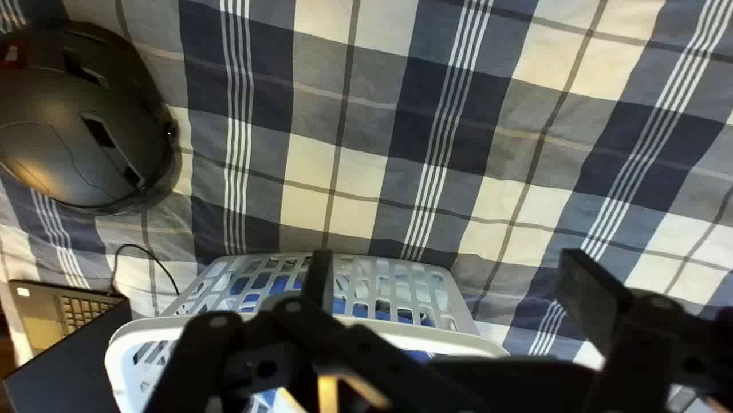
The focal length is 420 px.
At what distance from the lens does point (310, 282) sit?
12.4 cm

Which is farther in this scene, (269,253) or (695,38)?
(269,253)

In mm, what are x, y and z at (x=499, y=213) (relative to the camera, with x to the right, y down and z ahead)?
(217, 6, 702)

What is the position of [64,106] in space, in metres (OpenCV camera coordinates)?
(-0.356, -0.120, 0.491)

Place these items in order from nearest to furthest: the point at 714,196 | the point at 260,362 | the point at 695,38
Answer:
the point at 260,362, the point at 695,38, the point at 714,196

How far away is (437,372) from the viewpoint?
82 mm

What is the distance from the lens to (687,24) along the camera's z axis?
0.549 meters

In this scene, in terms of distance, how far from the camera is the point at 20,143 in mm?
497

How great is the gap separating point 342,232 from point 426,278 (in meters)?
0.164

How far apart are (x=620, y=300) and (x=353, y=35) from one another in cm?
51.5

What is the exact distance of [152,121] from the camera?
0.581m

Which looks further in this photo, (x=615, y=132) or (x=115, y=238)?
(x=115, y=238)

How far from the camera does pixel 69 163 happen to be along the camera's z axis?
52.8 centimetres

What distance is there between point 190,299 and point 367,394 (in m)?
0.627

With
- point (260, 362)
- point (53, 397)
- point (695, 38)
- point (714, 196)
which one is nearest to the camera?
point (260, 362)

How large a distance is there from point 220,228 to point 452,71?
46.0cm

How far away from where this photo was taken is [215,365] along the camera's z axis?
90 mm

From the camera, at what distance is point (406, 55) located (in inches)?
22.73

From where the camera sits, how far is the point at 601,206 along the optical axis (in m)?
0.690

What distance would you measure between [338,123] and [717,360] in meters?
0.563

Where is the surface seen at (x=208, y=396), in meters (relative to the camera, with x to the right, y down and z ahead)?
(-0.031, 0.036, 0.082)

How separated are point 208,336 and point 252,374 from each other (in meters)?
0.021

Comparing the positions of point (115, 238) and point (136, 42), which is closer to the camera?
point (136, 42)
